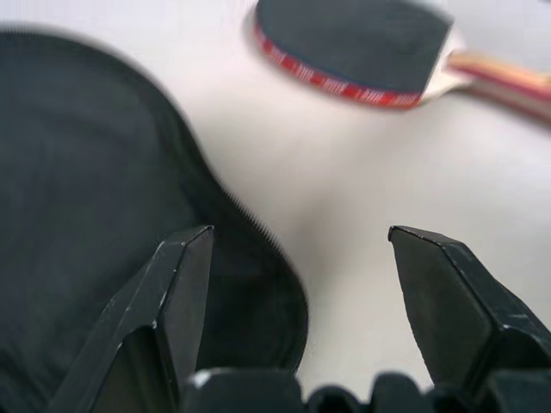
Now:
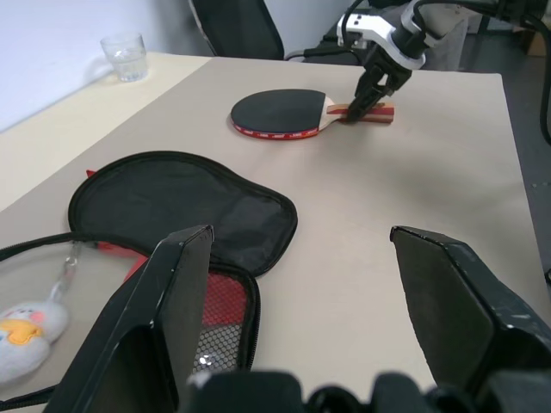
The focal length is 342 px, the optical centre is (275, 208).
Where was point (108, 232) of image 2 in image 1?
out of view
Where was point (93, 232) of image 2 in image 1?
out of view
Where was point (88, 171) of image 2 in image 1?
out of view
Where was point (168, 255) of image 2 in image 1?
on the gripper
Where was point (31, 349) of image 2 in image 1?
out of view
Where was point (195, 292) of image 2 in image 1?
on the gripper
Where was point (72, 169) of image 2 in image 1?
out of view
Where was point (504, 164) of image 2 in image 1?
out of view
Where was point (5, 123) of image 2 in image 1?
out of view
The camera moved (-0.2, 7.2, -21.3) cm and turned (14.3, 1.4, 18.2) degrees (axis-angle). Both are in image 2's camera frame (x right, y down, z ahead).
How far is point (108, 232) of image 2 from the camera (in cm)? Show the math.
Same point in image 1: out of view, so can't triangulate
Depth by eye ≈ 36.8 cm
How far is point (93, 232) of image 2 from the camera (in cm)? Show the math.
Same point in image 1: out of view, so can't triangulate
Depth by eye ≈ 36.2 cm
